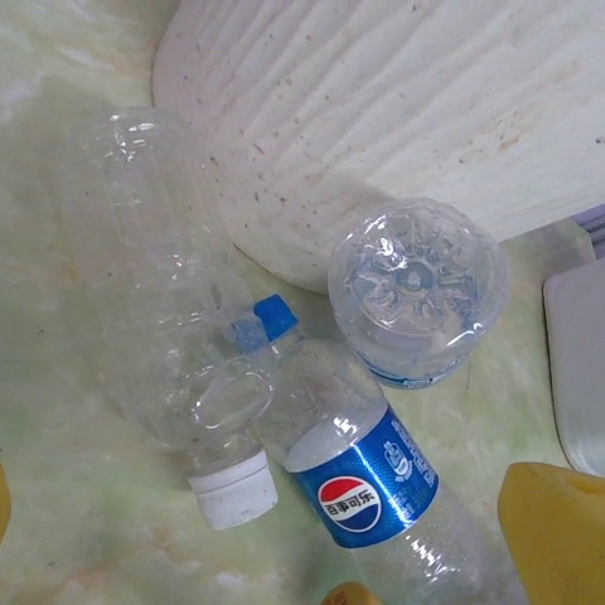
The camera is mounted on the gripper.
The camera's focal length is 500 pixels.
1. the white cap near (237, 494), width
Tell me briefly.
The white cap near (237, 494) is approximately 2.0 cm in width.
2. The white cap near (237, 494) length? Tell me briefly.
The physical length of the white cap near (237, 494) comes to roughly 2.8 cm.
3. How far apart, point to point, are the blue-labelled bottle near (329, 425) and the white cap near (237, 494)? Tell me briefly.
The distance from the blue-labelled bottle near (329, 425) to the white cap near (237, 494) is 5.1 cm.
